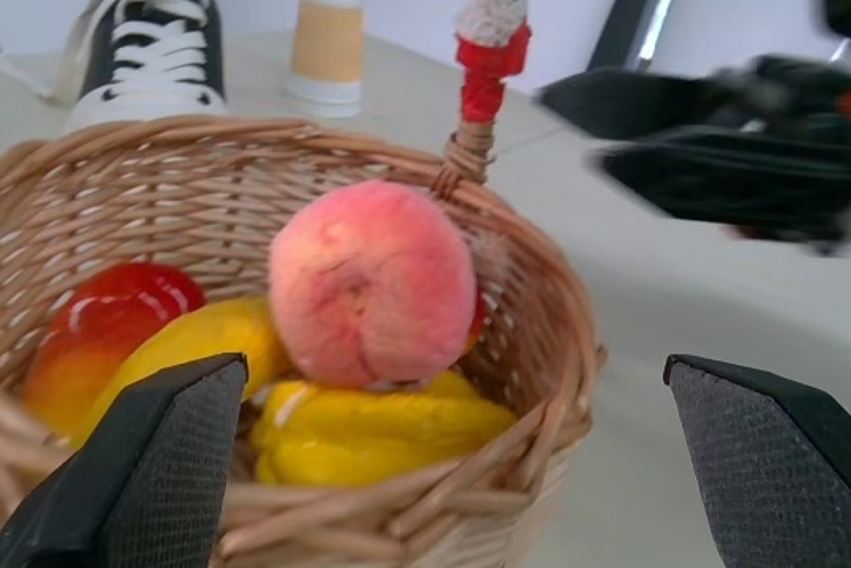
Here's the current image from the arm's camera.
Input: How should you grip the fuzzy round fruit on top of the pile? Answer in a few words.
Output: Gently, around its sides
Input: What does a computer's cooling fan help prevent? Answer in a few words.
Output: Overheating of its components
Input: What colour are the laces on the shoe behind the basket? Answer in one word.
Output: White
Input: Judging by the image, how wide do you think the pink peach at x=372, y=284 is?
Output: 6 centimeters
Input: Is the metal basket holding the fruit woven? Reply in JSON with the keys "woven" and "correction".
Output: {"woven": true, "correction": "The basket looks like wicker, not metal."}
